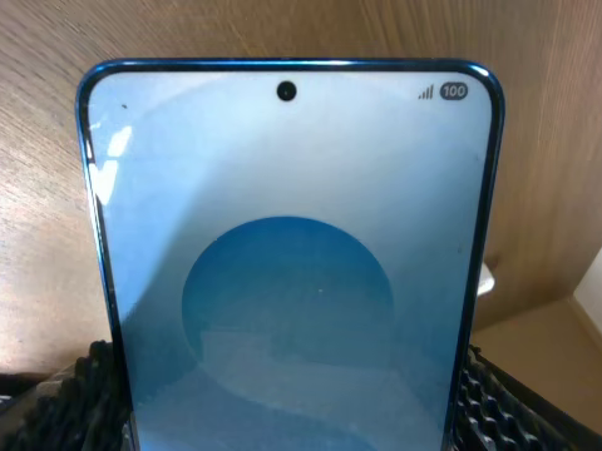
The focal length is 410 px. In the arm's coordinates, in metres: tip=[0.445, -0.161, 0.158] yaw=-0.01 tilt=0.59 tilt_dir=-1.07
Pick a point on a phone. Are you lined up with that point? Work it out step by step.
Phone: pixel (290, 174)
Where the gripper would land: (293, 370)
Gap right in the image ≈ 0.007 m
Gap up in the image ≈ 0.041 m
Image right, in the arm's axes = (cos(yaw), sin(yaw)) = (cos(-0.01), sin(-0.01)) = (1.000, -0.010)
Image up, in the arm's axes = (-sin(yaw), cos(yaw)) = (0.010, 1.000)
Move = gap right * image right + gap up * image up = 0.007 * (1.000, -0.010) + 0.041 * (0.010, 1.000) = (0.007, 0.041) m
Target = tip + move = (0.445, -0.161) + (0.007, 0.041) = (0.452, -0.120) m
Distance to move = sqrt(0.007^2 + 0.041^2) = 0.042 m
Lined up (within 0.02 m)? 0.042 >= 0.02, so no
